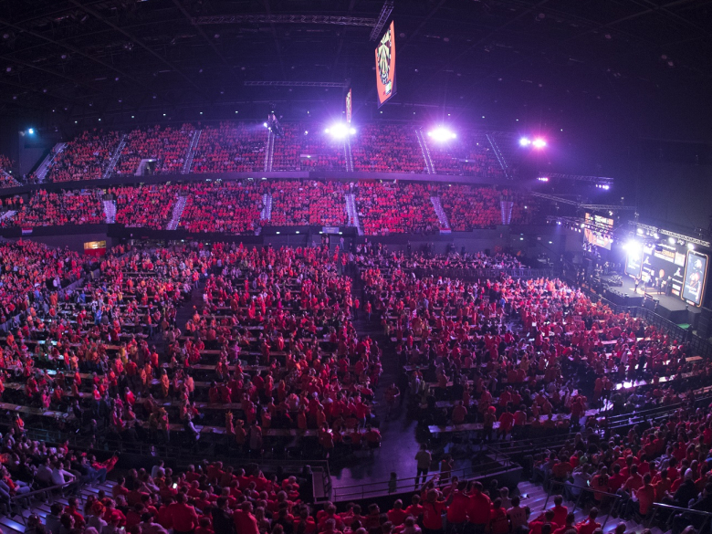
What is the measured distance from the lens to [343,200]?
129ft

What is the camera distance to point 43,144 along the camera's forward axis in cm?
4052

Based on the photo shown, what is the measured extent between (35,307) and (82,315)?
10.6ft

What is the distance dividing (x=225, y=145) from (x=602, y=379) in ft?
121

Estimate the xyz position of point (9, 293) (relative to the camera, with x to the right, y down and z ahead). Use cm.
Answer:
(-1495, 114, 1888)

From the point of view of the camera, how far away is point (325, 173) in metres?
42.1

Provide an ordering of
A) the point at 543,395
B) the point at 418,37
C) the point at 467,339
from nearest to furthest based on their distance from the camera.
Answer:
the point at 543,395 → the point at 467,339 → the point at 418,37

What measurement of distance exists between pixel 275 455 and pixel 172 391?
13.3 ft

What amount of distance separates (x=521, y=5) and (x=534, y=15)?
148 centimetres

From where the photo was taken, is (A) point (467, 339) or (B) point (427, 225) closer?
(A) point (467, 339)

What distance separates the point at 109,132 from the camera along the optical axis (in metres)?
42.8

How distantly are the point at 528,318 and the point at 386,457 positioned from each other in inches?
387

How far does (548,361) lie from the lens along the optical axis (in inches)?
579

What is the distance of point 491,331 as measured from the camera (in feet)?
58.0

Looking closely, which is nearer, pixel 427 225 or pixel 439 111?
pixel 427 225

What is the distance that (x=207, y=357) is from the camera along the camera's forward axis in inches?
600

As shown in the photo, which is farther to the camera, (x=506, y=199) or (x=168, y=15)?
(x=506, y=199)

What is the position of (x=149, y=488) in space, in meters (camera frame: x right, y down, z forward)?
(-3.52, 3.78, 7.79)

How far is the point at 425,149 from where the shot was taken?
45.5 m

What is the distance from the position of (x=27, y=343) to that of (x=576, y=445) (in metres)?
16.7

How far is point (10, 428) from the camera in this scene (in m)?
10.1

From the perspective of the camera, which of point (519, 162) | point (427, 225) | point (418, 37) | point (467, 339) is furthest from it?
point (519, 162)

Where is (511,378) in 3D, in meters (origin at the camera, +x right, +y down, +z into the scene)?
(4.12, 3.03, 14.00)
